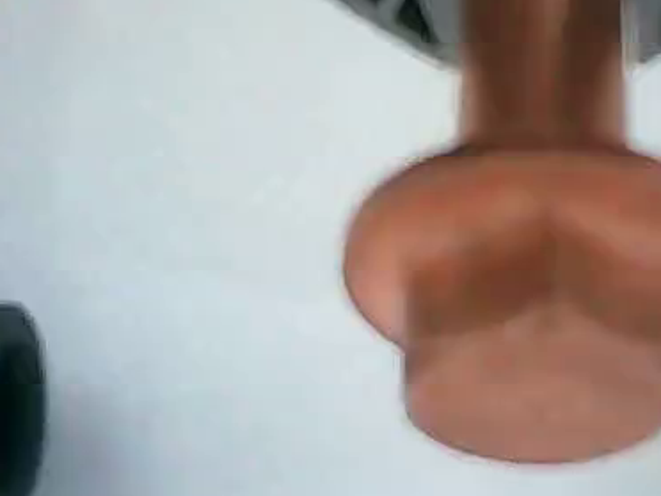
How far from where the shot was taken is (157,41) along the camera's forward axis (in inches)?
6.27

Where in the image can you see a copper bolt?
[544,303]

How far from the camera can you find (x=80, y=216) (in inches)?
6.90

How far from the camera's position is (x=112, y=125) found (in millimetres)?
166

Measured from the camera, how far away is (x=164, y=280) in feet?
0.599

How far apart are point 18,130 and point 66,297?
0.131 feet

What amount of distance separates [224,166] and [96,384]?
0.065 meters

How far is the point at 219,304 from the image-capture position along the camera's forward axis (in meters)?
0.186

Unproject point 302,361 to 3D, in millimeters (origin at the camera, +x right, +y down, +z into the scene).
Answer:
(-7, 27, 193)

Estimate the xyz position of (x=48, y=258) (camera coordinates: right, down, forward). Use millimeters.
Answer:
(-63, 2, 180)

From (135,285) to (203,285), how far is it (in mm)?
15

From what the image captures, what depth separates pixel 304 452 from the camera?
0.205 meters

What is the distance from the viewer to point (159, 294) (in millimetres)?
184

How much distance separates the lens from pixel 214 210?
17.5 cm

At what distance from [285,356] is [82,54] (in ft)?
0.269
